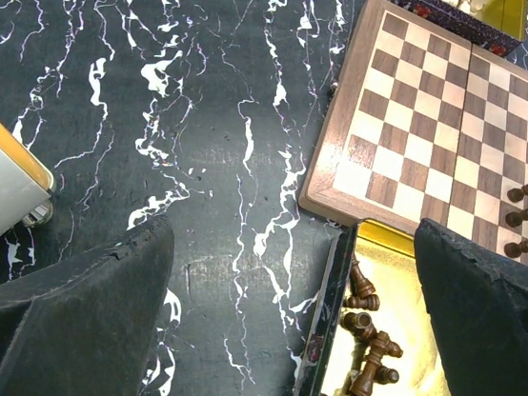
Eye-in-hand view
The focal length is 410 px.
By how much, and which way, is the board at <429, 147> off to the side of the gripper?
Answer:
5.5 in right.
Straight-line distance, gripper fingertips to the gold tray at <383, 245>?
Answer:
Roughly 10.3 in.
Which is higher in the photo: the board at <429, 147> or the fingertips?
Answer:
The board at <429, 147>.
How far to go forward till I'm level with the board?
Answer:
Roughly 8.7 in.
